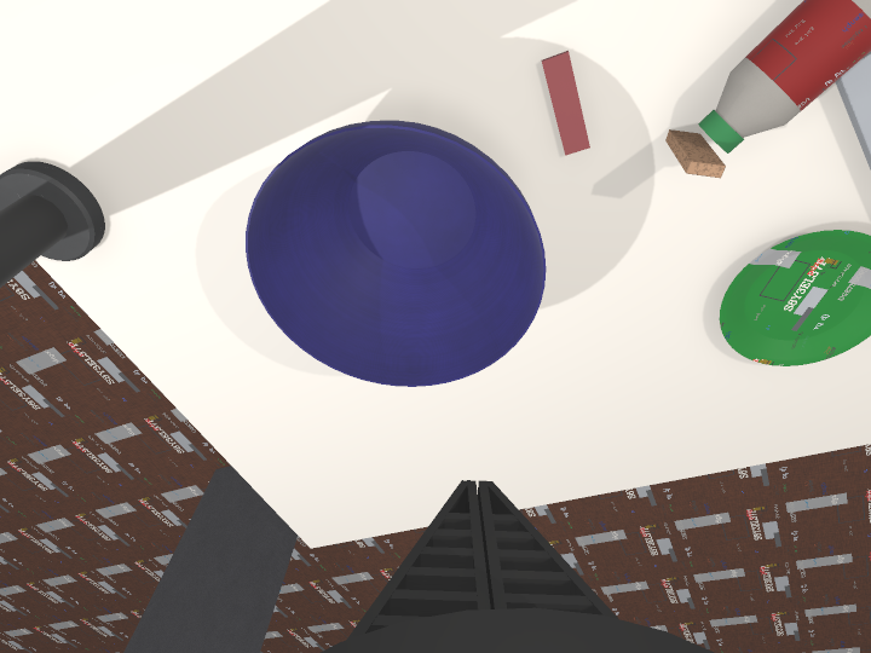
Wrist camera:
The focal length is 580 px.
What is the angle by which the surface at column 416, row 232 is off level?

0°.

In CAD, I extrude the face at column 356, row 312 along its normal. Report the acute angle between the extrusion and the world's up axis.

61°.

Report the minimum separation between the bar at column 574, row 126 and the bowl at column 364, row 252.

62 mm.

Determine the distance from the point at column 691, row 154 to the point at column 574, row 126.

88 mm.

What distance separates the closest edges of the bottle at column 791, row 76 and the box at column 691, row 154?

4 mm.

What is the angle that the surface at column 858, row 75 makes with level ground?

0°.

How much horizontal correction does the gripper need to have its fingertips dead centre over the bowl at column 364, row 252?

122 mm.

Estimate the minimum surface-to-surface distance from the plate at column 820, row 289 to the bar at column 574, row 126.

168 mm.

